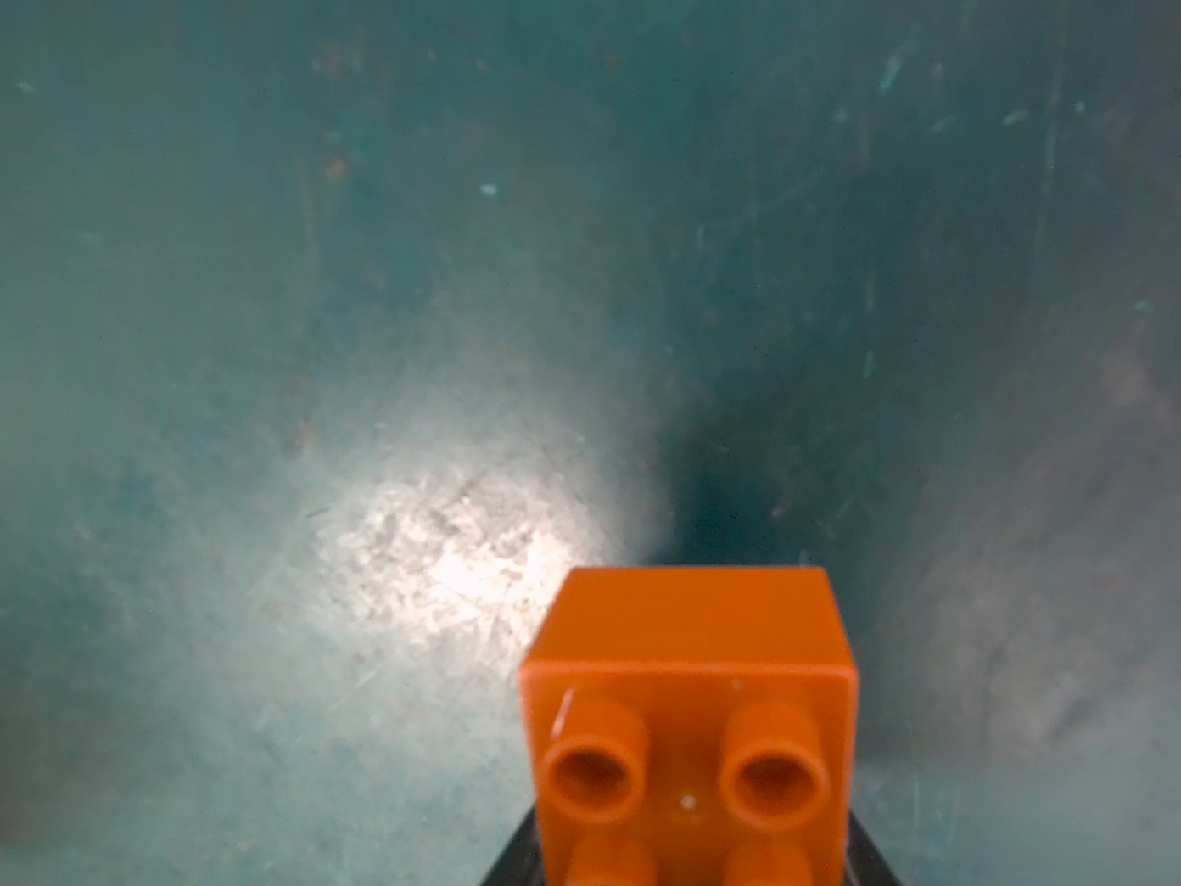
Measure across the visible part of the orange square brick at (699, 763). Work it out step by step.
Real size ≈ 3.2 cm
Edges: (532, 763), (851, 763)
Apparent size = 851 − 532 = 319 px
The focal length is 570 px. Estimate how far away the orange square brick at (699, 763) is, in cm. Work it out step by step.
Distance = focal length × real size ÷ apparent size = 570 × 3.2 ÷ 319 = 5.7 cm
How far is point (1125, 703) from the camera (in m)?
0.10
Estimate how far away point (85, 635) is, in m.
0.11
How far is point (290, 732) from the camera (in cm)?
11.2
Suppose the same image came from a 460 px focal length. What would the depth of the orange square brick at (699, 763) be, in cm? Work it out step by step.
Distance = focal length × real size ÷ apparent size = 460 × 3.2 ÷ 319 = 4.6 cm
